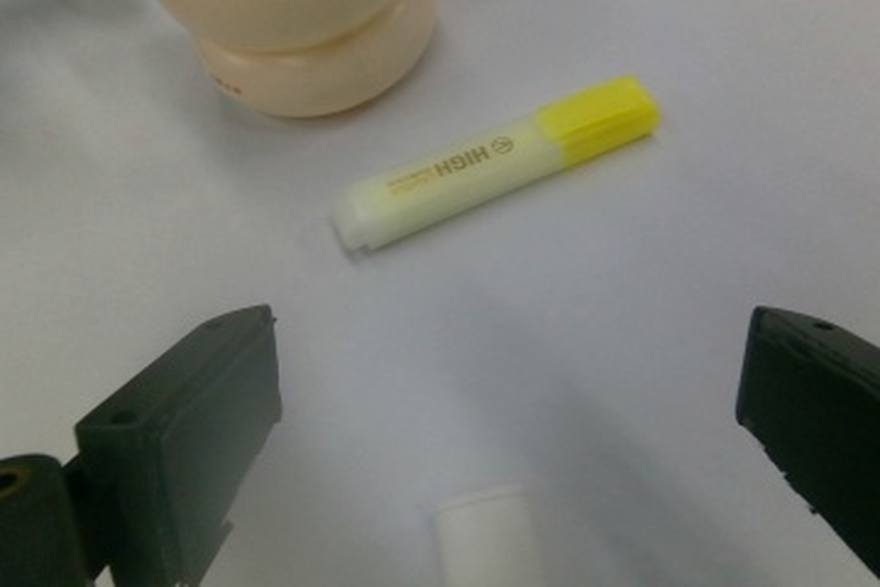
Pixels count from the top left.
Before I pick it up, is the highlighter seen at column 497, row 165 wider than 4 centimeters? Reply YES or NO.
NO

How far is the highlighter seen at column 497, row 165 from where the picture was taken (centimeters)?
About 18.3 centimeters from the camera.

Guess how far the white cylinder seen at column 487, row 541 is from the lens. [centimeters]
Roughly 14.1 centimeters.

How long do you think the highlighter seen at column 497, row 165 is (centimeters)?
Roughly 12.0 centimeters.

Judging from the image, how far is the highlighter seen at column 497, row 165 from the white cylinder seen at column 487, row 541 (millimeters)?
Close to 118 millimeters.

